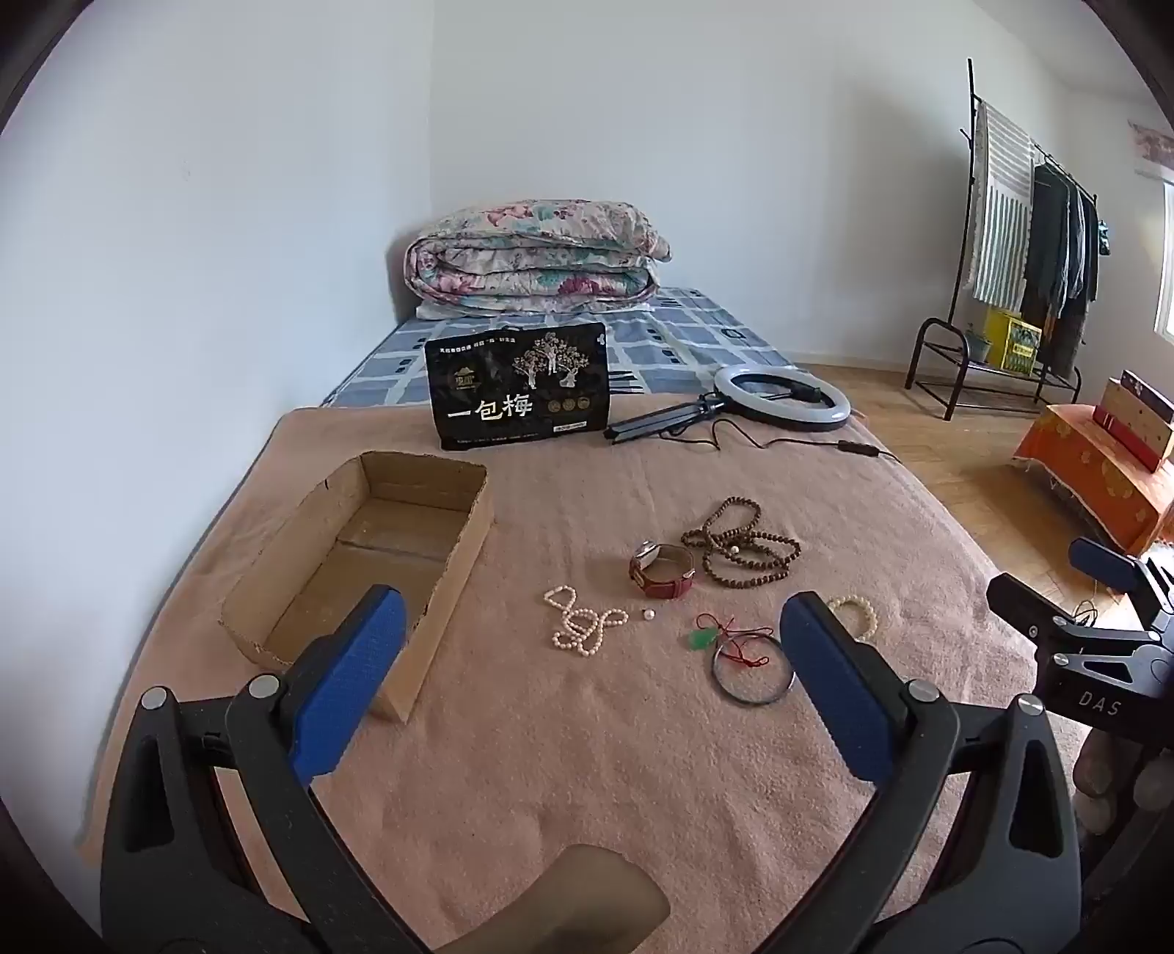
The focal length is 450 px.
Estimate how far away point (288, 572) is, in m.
0.35
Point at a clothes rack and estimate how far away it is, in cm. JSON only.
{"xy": [963, 359], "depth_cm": 135.7}
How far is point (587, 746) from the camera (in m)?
0.27
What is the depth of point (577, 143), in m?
1.36
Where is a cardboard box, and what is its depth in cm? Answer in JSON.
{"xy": [405, 521], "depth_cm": 45.1}
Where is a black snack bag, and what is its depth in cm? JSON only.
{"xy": [503, 385], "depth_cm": 57.2}
